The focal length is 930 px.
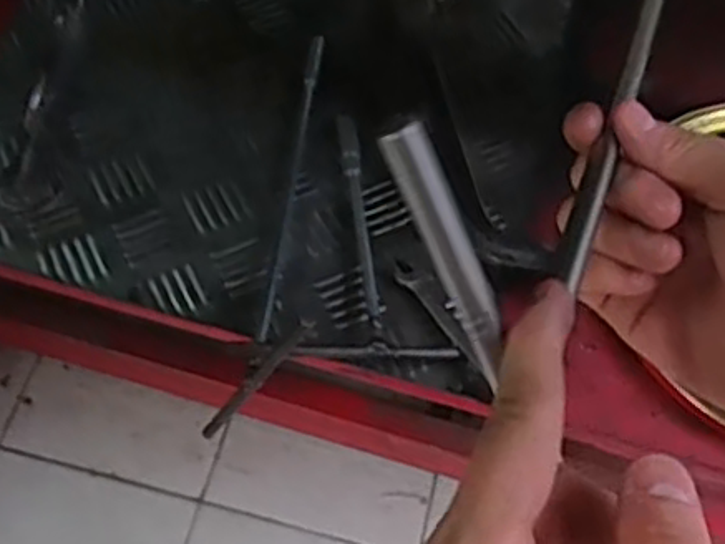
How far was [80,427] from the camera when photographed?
34.01 inches

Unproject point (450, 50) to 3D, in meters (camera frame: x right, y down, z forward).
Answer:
(0.066, -0.167, 0.702)

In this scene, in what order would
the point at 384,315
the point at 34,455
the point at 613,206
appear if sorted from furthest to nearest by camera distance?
the point at 34,455 → the point at 384,315 → the point at 613,206

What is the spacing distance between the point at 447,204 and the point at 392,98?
0.44m

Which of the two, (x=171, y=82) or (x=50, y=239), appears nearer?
(x=50, y=239)

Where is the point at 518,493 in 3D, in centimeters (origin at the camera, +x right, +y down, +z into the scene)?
(3.5, 5.0, 20.9)

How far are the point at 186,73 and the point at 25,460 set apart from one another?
0.41m

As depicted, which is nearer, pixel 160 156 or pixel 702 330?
pixel 702 330

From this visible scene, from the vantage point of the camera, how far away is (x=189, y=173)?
0.61m

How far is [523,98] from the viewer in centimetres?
66.2

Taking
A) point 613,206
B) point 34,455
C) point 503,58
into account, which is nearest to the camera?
point 613,206

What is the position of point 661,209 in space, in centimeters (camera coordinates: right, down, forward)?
(10.0, -2.1, 31.5)

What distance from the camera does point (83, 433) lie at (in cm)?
86.1

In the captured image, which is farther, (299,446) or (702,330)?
(299,446)

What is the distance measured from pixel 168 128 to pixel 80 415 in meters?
0.36

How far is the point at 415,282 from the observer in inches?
22.32

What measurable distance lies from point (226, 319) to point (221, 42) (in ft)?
0.79

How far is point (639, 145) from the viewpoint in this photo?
0.32 metres

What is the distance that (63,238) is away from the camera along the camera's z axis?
1.921 ft

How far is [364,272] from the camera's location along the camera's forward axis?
0.56 meters

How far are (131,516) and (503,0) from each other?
54.3 cm

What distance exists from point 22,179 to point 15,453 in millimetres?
476

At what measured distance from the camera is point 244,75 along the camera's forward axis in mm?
666
